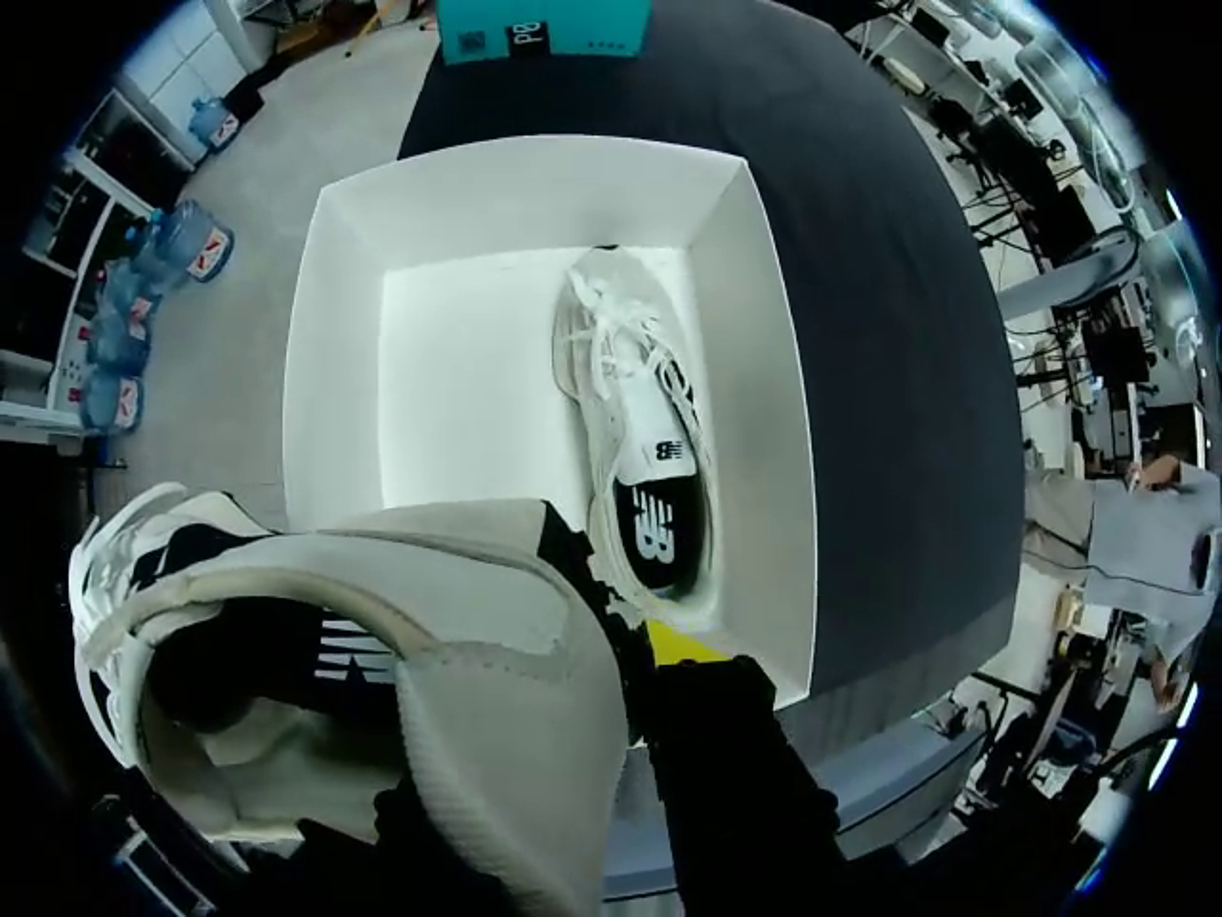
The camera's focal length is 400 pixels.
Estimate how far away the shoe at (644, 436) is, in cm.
25.7
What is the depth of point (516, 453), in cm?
32.9
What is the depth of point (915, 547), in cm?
39.0
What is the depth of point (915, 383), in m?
0.395
